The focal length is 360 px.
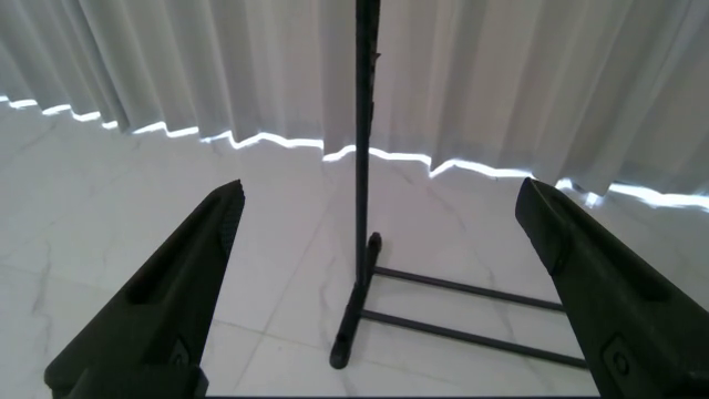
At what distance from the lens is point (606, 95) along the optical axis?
1107 mm

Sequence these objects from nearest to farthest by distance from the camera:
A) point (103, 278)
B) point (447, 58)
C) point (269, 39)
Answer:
point (103, 278), point (447, 58), point (269, 39)

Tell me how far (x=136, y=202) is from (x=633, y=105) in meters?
1.597

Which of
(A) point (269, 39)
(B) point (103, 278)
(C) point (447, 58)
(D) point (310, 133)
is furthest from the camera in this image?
(D) point (310, 133)

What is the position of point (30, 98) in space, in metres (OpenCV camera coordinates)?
(-1.510, -0.477, 1.680)

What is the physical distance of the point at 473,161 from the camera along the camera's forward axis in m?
1.377

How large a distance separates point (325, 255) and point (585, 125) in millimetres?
933

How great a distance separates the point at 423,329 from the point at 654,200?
1011 millimetres

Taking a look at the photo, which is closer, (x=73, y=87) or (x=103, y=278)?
(x=103, y=278)

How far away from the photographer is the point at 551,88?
1175mm

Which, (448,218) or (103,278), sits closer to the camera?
(103,278)

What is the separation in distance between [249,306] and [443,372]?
48.6 cm

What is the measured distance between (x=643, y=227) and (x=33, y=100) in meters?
2.536

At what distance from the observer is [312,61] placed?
1291 mm

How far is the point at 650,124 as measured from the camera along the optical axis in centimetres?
114.1

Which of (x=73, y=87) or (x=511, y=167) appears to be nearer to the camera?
(x=511, y=167)

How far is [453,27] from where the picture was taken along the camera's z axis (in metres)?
1.098

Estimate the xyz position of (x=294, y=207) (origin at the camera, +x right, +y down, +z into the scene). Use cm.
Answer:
(-19.5, 2.5, 119.8)

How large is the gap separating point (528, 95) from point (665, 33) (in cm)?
35.5

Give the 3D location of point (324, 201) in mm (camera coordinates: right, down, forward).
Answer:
(-98, 3, 1231)

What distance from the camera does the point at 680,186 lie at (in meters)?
1.231

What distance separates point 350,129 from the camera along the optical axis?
56.03 inches

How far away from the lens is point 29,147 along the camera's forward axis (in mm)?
1453
